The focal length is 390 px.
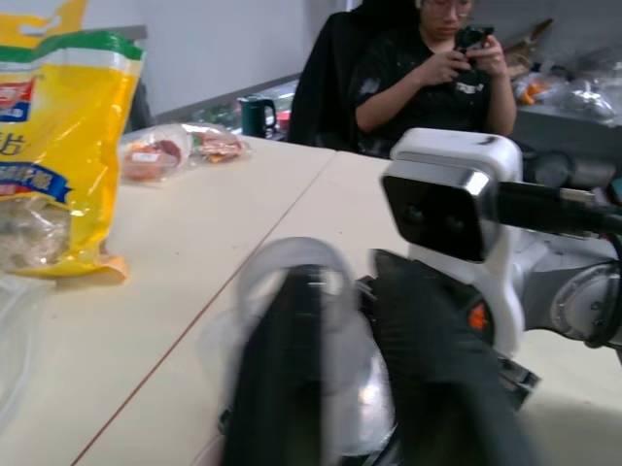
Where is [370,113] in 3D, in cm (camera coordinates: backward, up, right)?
(-118.3, 37.1, 18.9)

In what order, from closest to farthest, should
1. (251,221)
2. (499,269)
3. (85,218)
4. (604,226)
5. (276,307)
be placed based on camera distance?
(276,307), (604,226), (499,269), (85,218), (251,221)

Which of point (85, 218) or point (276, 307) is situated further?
point (85, 218)

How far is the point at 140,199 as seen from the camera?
0.54m

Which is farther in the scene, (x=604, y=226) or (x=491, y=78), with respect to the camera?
(x=491, y=78)

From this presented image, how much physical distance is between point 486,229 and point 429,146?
38 millimetres

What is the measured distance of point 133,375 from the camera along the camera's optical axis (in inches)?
12.00

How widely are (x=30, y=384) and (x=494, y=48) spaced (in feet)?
3.83

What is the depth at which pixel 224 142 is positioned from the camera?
2.176 ft

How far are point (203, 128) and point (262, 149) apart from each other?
11.2cm

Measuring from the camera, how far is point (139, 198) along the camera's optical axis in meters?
0.54

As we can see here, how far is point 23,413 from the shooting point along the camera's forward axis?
273 mm

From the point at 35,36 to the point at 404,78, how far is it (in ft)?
3.10

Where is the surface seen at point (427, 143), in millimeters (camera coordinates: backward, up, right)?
(-148, 35, 45)

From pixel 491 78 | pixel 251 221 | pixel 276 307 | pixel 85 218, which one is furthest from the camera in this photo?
pixel 491 78

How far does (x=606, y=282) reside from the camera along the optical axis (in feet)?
0.66

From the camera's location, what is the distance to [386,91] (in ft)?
3.77

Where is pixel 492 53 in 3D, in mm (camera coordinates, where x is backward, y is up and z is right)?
(-1001, 473, 481)

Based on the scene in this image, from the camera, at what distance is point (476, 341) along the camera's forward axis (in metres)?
0.07

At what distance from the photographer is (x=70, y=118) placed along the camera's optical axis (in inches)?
14.95

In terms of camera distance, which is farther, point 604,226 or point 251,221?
point 251,221

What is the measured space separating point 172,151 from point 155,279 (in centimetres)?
27.2

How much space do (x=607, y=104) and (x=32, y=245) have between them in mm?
1600
